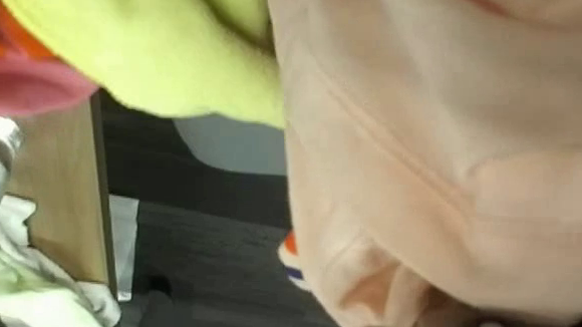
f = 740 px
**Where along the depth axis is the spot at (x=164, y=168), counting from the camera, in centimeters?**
190.9cm.

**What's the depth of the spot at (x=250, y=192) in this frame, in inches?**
75.4in.

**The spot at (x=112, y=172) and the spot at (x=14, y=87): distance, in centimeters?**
165.0cm.

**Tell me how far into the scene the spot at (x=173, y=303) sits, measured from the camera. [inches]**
90.6in.

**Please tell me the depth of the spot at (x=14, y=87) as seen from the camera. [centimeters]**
33.4cm.

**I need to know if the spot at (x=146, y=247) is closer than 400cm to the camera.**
Yes.

